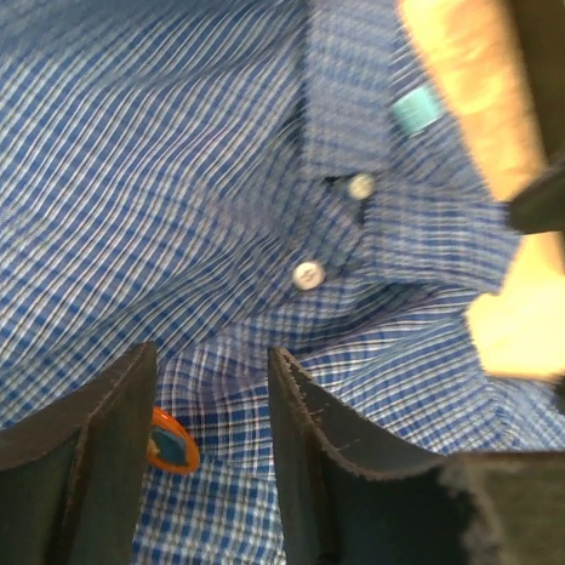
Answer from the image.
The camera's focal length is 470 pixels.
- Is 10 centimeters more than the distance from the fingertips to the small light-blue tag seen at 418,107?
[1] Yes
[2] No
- 2
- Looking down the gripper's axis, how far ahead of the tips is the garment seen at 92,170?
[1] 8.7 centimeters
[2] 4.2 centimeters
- 1
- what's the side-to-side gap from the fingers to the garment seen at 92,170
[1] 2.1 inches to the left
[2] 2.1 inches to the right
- 1
